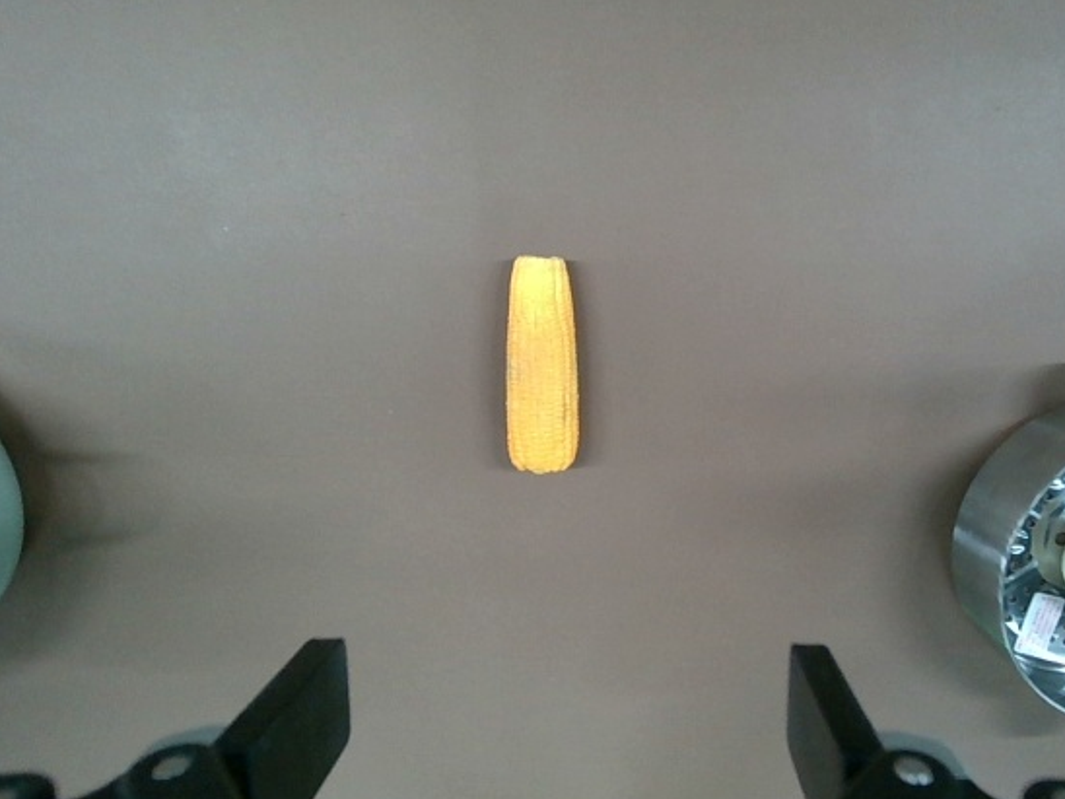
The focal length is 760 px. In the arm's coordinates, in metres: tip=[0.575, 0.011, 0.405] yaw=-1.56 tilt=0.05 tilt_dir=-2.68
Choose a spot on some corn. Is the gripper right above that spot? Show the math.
Corn: at (545, 405)
Going straight down, the gripper lands at: (592, 378)
Gap right in the picture ≈ -0.032 m
Gap up in the picture ≈ -0.012 m
Picture right, in the arm's axes = (cos(yaw), sin(yaw)) = (cos(-1.56), sin(-1.56)) = (0.011, -1.000)
Picture up, in the arm's axes = (-sin(yaw), cos(yaw)) = (1.000, 0.011)
Move = gap right * picture right + gap up * picture up = -0.032 * (0.011, -1.000) + (-0.012) * (1.000, 0.011) = (-0.012, 0.032) m
Goal = tip + move = (0.575, 0.011) + (-0.012, 0.032) = (0.563, 0.043) m
Distance to move = sqrt((-0.012)^2 + 0.032^2) = 0.034 m
Lined up (within 0.02 m)? 0.034 >= 0.02, so no
